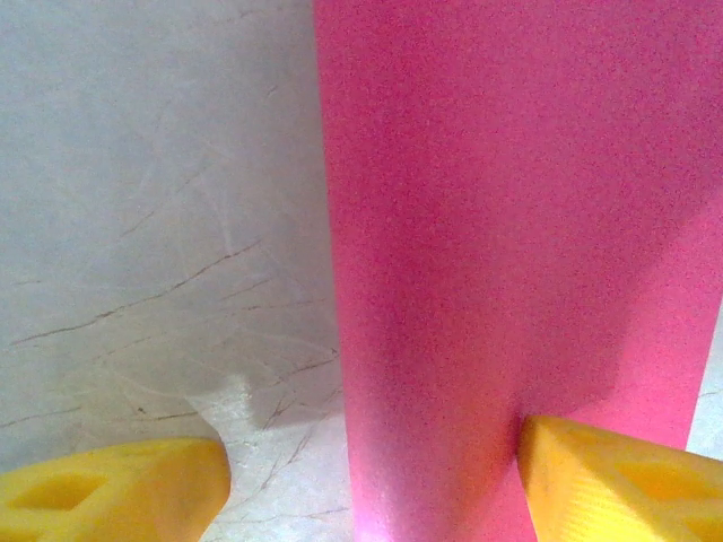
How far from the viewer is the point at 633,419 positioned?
0.099 meters

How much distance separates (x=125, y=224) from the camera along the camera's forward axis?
0.069 m

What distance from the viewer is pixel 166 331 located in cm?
7.7

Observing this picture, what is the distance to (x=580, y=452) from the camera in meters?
0.072

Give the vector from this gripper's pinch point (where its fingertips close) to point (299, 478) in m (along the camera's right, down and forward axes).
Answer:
(-0.012, 0.008, 0.000)

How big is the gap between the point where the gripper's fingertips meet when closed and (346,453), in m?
0.004

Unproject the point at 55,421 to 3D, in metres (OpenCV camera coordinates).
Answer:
(-0.054, 0.027, 0.079)

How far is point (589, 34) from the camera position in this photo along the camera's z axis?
67mm

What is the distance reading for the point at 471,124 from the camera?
0.222ft

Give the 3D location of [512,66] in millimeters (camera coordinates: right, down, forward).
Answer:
(24, -31, 66)

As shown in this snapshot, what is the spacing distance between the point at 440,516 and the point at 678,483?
4.4 centimetres

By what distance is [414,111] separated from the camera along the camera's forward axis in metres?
0.065

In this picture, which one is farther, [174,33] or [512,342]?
[512,342]

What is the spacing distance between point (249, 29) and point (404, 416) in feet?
0.227

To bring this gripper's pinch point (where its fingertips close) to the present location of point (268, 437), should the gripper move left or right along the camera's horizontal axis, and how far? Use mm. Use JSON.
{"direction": "left", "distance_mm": 18}

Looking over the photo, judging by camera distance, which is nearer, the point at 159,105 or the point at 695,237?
the point at 159,105

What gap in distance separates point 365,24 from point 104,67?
0.037 meters

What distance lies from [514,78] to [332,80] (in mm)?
27

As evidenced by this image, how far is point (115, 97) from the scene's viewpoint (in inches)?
2.48

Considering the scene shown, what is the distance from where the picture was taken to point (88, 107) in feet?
0.207

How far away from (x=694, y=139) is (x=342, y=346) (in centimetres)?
7.3

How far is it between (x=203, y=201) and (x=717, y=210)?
0.311 ft

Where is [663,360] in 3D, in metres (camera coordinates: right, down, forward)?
(0.067, 0.019, 0.095)

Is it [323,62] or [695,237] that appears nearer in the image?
[323,62]
